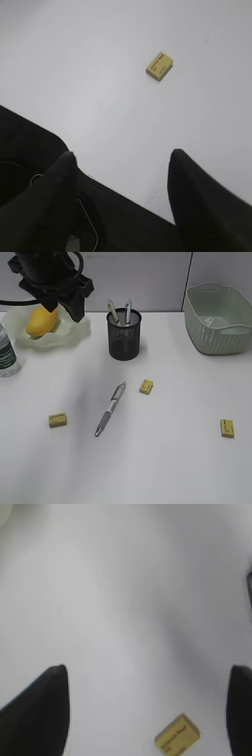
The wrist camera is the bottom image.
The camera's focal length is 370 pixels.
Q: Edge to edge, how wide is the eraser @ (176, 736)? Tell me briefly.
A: 0.9 inches, roughly.
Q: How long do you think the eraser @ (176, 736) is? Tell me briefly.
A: Around 1.4 inches, longest side.
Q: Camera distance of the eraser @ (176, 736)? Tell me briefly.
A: 11.9 inches.
